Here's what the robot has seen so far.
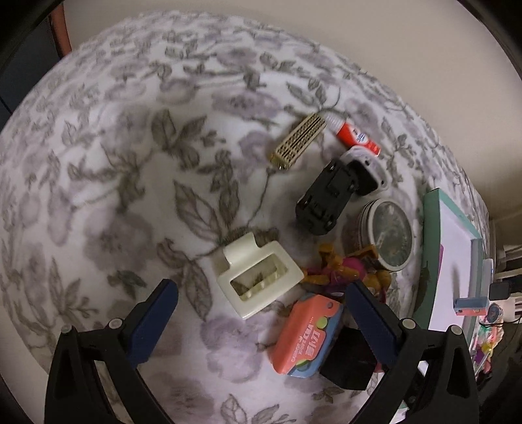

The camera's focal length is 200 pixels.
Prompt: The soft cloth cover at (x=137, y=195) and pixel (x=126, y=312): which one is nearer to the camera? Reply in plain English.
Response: Pixel (x=126, y=312), it seems.

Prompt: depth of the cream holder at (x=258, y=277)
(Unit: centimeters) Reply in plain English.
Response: It's 15.1 cm away.

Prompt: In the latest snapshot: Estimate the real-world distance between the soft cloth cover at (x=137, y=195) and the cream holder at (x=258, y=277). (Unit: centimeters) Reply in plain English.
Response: That's roughly 12.2 cm.

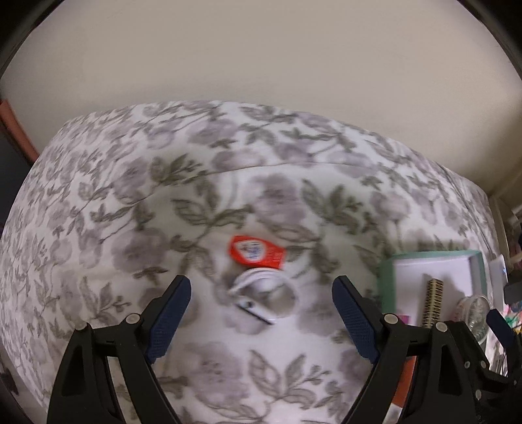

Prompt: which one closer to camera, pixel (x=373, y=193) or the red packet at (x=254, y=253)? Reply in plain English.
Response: That would be the red packet at (x=254, y=253).

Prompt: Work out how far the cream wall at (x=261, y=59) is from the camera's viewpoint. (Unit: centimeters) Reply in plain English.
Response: It's roughly 23.7 cm from the lens.

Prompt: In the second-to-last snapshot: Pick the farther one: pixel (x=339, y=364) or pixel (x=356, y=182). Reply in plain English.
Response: The more distant is pixel (x=356, y=182).

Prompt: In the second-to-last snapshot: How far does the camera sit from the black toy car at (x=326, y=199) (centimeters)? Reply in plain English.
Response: 15.4 cm.

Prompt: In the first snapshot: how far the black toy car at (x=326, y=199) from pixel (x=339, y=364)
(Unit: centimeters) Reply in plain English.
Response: The distance is about 13.9 cm.

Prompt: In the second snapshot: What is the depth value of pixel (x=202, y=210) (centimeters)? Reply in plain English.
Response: That's 21.5 cm.

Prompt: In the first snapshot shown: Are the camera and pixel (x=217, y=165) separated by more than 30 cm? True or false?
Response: false

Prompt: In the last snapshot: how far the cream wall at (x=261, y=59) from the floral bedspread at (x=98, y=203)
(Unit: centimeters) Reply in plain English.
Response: Just about 32.8 cm.

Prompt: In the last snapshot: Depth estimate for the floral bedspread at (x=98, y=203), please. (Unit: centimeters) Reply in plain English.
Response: Roughly 21.7 cm.

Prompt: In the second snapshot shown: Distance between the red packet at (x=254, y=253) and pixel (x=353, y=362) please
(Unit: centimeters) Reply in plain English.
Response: My estimate is 15.0 cm.

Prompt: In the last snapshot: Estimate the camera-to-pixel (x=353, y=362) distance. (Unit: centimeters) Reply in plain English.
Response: Its depth is about 14.9 cm.

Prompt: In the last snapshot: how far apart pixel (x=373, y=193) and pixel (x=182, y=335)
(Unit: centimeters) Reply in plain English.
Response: They're about 27.4 cm apart.

